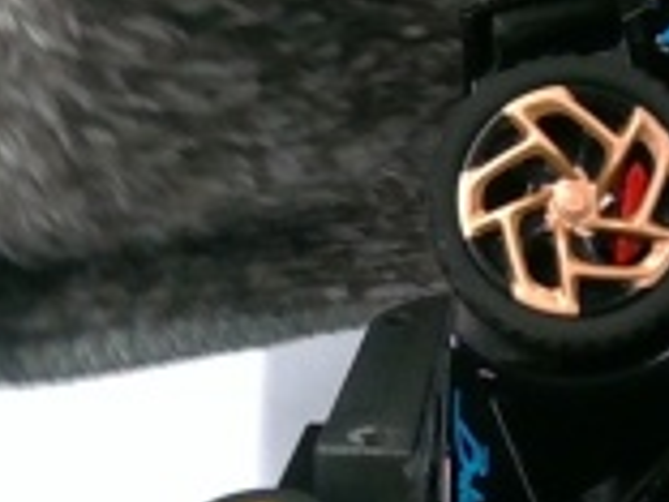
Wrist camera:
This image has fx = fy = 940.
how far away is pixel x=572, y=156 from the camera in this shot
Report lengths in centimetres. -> Pixel x=572, y=156 sits about 7.0 cm away.
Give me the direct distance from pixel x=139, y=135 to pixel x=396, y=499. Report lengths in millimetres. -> My estimate is 58 mm.
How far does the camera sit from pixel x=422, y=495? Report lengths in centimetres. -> 7.0 cm, roughly.
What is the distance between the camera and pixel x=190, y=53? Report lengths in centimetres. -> Depth: 10.8 cm.
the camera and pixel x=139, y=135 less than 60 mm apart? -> no
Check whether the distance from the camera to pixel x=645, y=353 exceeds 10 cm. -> no
